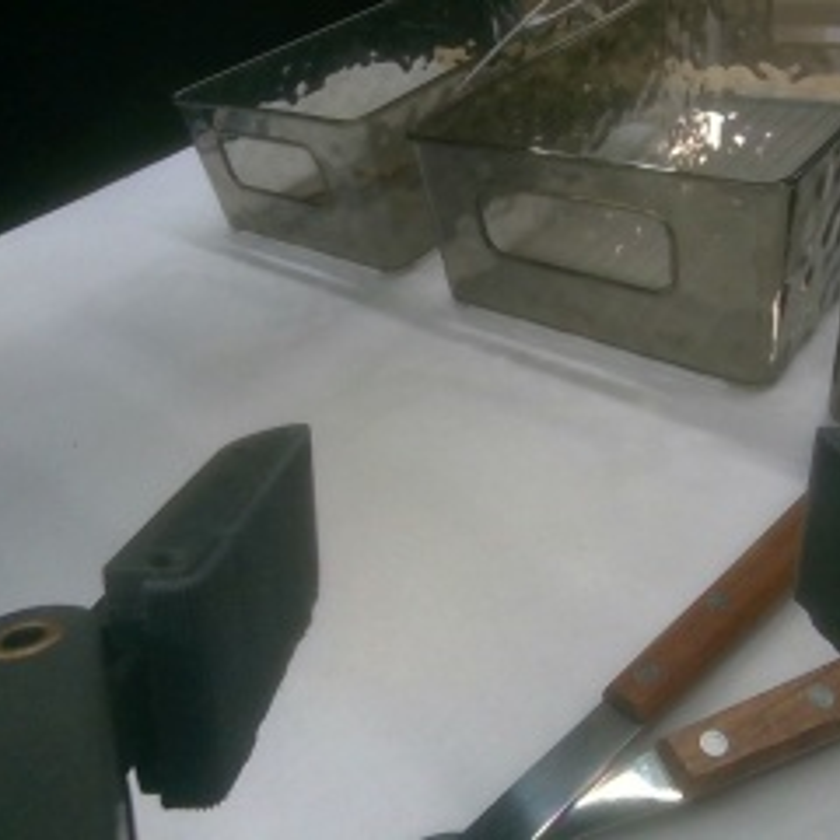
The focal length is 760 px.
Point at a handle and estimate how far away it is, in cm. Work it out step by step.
Location: (750, 589)
Edge pixels: (700, 595), (739, 635)
Size in pixels = sqrt((739 - 700)**2 + (635 - 595)**2) = 56 px
Real size ~ 1.3 cm
Depth = focal length * real size / size in pixels = 760 * 1.3 / 56 = 17.6 cm
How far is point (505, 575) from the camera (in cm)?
22.4
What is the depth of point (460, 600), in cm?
22.1
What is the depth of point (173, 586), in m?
0.064
